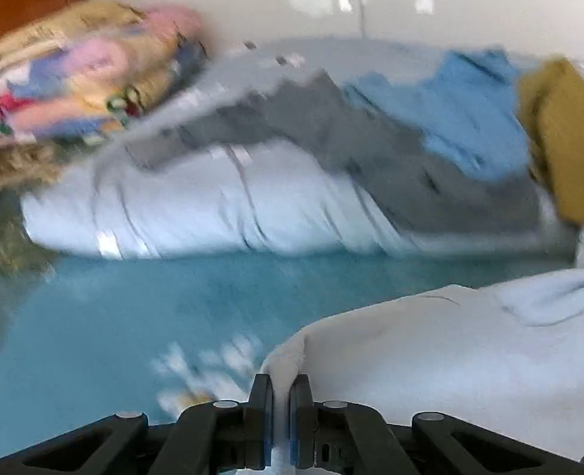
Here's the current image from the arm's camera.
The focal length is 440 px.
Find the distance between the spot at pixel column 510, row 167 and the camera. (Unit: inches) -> about 14.5 inches
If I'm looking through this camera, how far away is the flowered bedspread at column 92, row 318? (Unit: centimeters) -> about 38.1 centimeters
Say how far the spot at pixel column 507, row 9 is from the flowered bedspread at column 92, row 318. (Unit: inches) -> about 66.6 inches
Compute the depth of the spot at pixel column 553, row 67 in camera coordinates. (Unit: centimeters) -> about 39.0 centimeters
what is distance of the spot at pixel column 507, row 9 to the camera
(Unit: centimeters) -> about 136.9 centimeters
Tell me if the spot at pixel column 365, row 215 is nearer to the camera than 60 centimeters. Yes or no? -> yes
